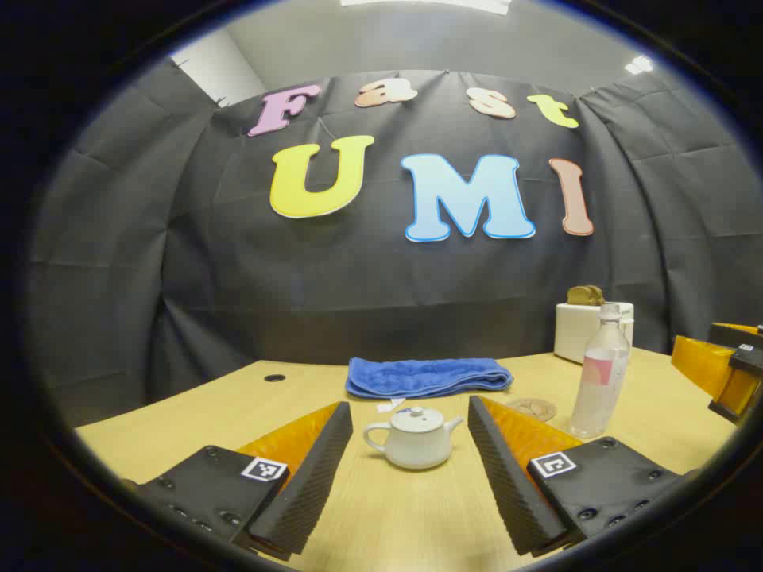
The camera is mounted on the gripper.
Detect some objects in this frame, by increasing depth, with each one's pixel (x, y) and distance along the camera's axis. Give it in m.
clear plastic bottle: [606, 360]; 0.223 m
white teapot: [419, 437]; 0.236 m
round wooden coaster: [542, 410]; 0.340 m
blue towel: [409, 378]; 0.536 m
white toaster: [575, 325]; 0.545 m
colorful letter cutout: [575, 222]; 0.683 m
colorful letter cutout: [493, 183]; 0.686 m
colorful letter cutout: [289, 198]; 0.695 m

